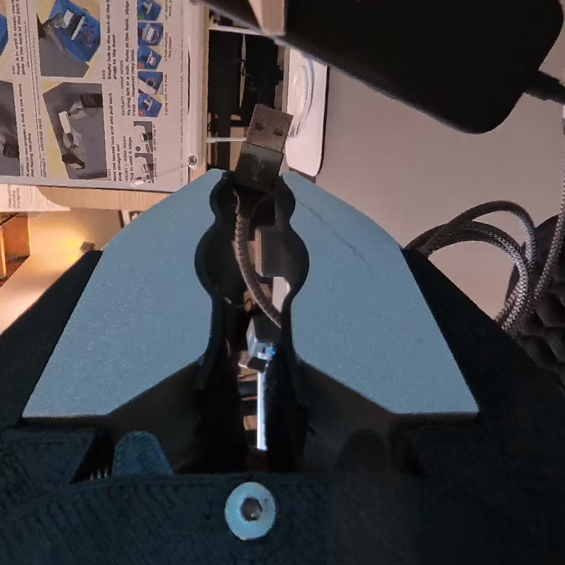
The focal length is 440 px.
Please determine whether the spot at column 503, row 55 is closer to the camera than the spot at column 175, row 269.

nope

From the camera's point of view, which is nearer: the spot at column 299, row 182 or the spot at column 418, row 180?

the spot at column 299, row 182

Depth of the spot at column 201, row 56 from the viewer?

49.2 centimeters

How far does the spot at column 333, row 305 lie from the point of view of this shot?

8.4 centimeters

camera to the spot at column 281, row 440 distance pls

13.6 centimeters

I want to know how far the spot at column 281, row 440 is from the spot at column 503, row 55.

12.2 centimeters

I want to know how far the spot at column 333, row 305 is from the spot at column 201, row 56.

50.8 centimeters

